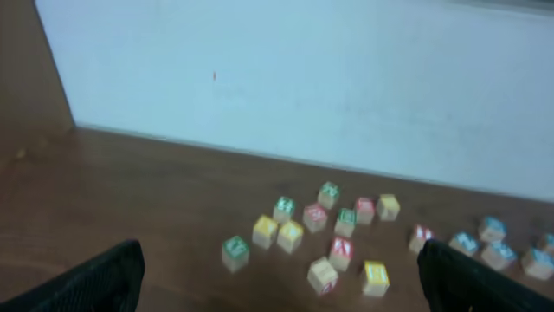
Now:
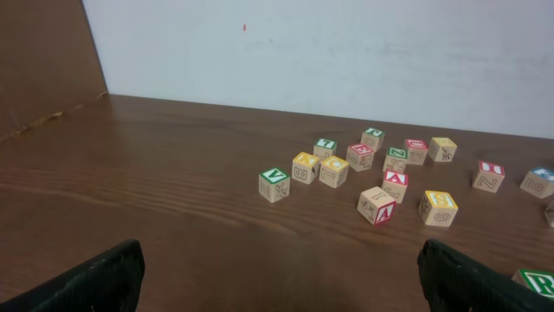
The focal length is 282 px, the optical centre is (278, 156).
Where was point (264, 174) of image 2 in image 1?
[227, 246]
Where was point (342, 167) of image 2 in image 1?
[297, 236]
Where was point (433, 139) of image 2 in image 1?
[380, 200]
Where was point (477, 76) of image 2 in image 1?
[424, 137]
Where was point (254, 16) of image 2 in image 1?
[223, 69]
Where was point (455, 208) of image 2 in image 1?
[387, 284]
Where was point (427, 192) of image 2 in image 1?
[366, 264]
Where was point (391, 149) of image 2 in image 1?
[343, 212]
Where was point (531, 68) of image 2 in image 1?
[467, 134]
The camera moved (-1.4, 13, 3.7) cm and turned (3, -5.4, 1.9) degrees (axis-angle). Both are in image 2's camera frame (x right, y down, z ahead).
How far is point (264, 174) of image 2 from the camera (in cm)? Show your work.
In image 1: (227, 246)
Lens distortion: small
With the camera's turn undone = (227, 246) rotated by (-3, 5.4, -1.9) degrees = (257, 263)
Disparity in y = 263 - 174 = 89 px
Pixels from centre = 263 - 156 = 107 px
Depth = (focal length · move down - pixels from centre · move ahead) / disparity = (282 · 13 - 107 · 3.7) / 89 = (3666 - 395.9) / 89 = 3270.1 / 89 = 36.7 cm
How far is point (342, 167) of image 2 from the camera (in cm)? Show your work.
In image 1: (297, 236)
Lens distortion: small
With the camera's turn undone = (297, 236) rotated by (-3, 5.4, -1.9) degrees = (327, 252)
Disparity in y = 252 - 167 = 85 px
Pixels from centre = 252 - 156 = 96 px
Depth = (focal length · move down - pixels from centre · move ahead) / disparity = (282 · 13 - 96 · 3.7) / 85 = (3666 - 355.2) / 85 = 3310.8 / 85 = 39.0 cm
